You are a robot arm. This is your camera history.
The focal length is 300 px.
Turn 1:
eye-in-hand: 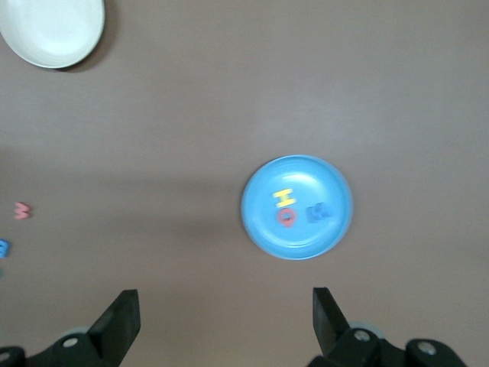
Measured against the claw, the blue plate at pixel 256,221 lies right.
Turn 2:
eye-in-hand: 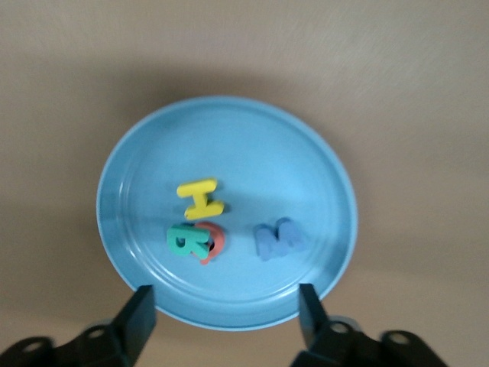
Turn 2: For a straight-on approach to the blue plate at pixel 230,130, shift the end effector 0.0cm to the right and 9.2cm up.
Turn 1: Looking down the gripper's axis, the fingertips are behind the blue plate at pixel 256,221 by 39.7cm.
